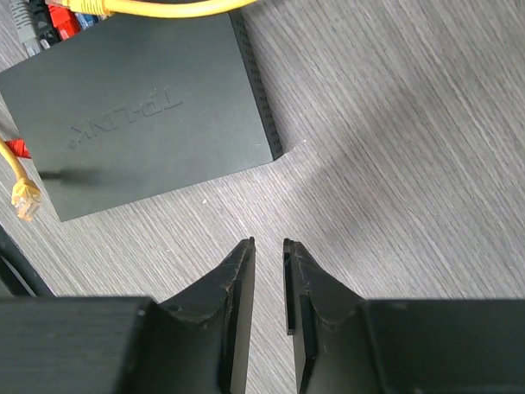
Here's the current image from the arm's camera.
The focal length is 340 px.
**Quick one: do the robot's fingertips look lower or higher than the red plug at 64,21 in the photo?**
lower

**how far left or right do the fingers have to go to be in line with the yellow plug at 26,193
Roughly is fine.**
147 mm left

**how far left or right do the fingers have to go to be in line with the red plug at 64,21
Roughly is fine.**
124 mm left

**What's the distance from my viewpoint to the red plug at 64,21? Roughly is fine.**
200 mm

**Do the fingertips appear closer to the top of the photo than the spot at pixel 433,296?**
yes

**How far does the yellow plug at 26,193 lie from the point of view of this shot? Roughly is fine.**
201 mm

